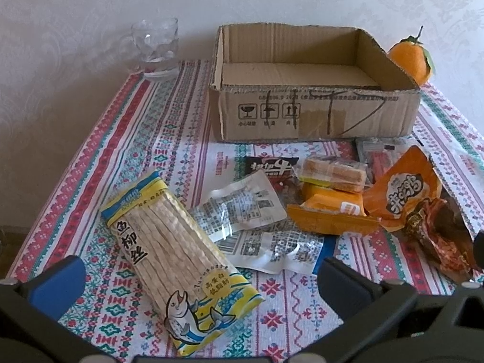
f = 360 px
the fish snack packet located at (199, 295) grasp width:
0.063 metres
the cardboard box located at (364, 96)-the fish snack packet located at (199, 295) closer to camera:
the fish snack packet
